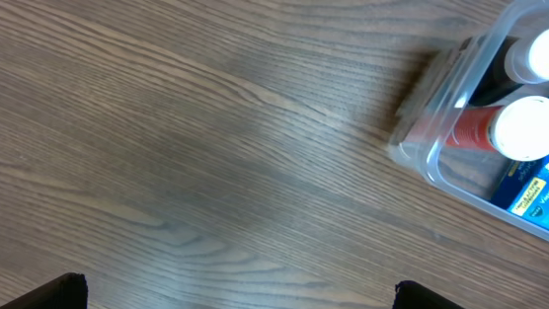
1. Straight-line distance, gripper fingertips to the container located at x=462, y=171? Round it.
The distance from the fingertips to the container located at x=462, y=171 is 0.31m.
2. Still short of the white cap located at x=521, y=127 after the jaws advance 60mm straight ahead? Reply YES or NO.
YES
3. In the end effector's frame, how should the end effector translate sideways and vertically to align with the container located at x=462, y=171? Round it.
The alignment correction needed for the container located at x=462, y=171 in the tool frame is 0.22m to the right and 0.06m down.
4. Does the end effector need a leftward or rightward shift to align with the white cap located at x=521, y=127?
To line up with the white cap located at x=521, y=127, the gripper must shift right.
